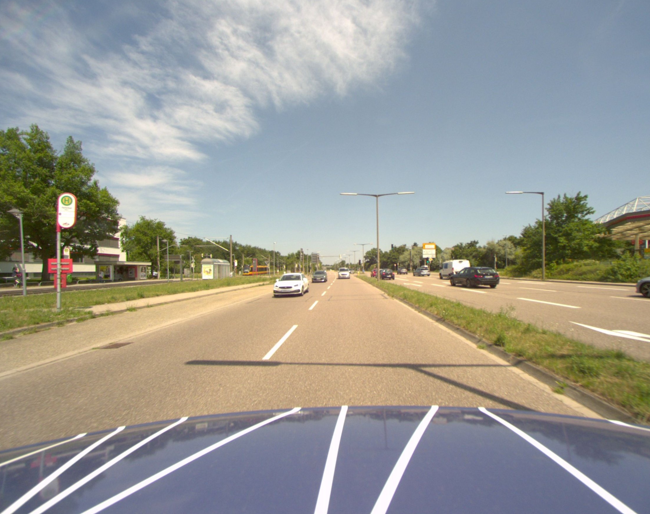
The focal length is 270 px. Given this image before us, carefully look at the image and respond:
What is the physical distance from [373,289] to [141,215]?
43.8 metres

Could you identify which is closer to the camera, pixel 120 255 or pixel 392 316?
pixel 392 316

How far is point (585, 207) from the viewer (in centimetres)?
2683

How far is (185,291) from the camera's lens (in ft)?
61.1

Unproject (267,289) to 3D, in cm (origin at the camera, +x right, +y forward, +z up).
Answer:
(-489, 2374, -292)

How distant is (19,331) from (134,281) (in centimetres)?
3549

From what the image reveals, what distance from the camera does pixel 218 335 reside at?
7472mm

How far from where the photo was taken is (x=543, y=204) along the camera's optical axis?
2523 centimetres

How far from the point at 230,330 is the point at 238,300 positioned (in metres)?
8.33

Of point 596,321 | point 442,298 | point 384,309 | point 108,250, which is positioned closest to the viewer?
point 596,321

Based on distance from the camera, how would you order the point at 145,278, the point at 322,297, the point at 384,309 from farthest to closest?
the point at 145,278 > the point at 322,297 > the point at 384,309

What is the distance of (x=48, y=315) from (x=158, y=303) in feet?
14.5

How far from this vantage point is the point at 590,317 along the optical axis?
7264 mm

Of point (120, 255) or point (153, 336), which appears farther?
point (120, 255)

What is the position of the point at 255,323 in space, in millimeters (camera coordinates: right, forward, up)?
(-2212, 8785, -2206)

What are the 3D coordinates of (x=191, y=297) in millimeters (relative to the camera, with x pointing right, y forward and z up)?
(-7852, 16426, -2441)

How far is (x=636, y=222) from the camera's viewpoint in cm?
2177

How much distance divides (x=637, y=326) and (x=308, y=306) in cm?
1071

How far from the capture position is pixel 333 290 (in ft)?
71.0

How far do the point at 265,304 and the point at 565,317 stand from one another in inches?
481

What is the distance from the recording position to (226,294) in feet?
63.8

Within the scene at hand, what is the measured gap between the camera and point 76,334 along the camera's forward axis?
7962 mm

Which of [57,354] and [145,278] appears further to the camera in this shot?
[145,278]
